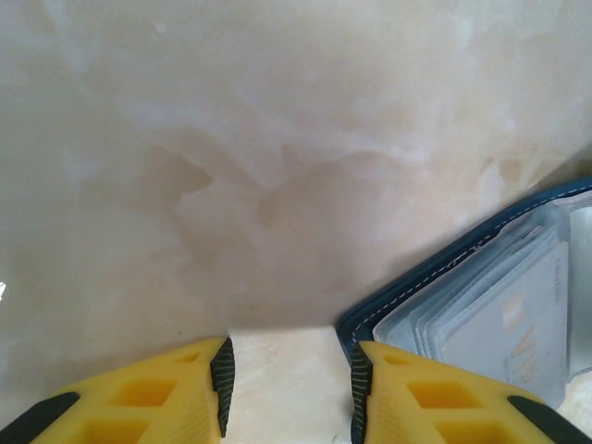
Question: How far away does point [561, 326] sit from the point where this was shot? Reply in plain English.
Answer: Around 129 mm.

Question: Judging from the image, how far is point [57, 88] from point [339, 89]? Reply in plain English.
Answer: Around 54 mm.

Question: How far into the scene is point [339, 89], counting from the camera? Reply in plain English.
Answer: Close to 80 mm.

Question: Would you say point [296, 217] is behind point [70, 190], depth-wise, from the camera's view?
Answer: yes

